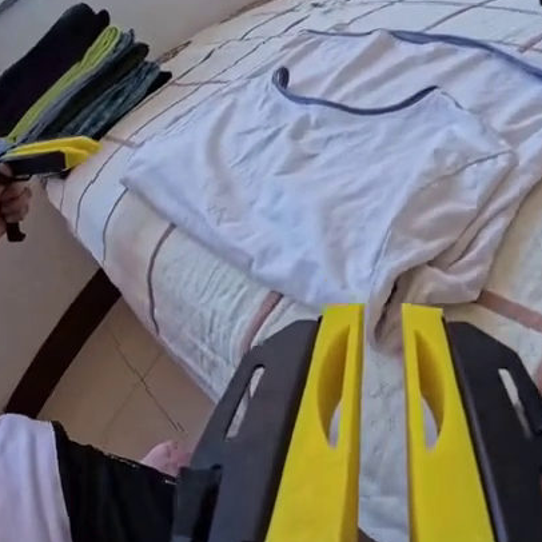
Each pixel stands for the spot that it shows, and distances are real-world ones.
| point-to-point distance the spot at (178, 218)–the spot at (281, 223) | 5 in. |
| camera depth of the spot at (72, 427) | 49 in. |
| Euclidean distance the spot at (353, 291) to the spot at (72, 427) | 55 in. |
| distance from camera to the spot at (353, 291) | 9 in. |
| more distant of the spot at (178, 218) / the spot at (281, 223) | The spot at (178, 218). |
